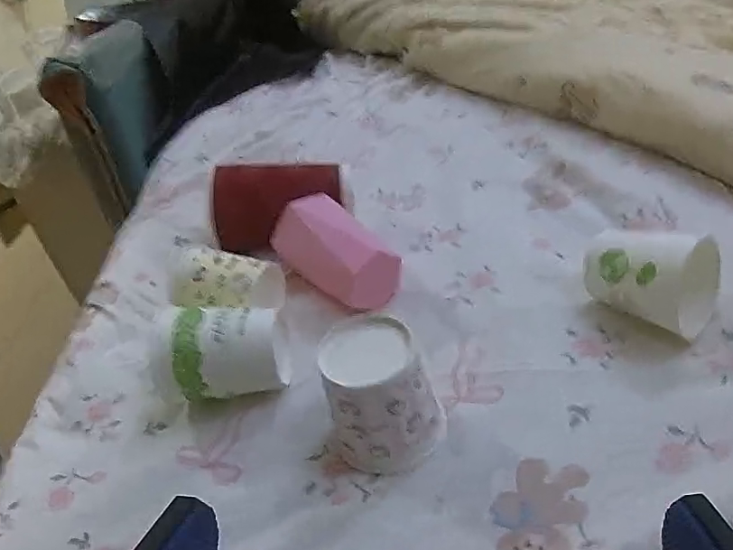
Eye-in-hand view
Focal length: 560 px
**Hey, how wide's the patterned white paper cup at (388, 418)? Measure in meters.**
Around 0.055 m

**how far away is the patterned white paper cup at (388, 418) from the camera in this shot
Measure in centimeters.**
Around 28.9 cm

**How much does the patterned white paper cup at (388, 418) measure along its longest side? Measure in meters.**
Around 0.090 m

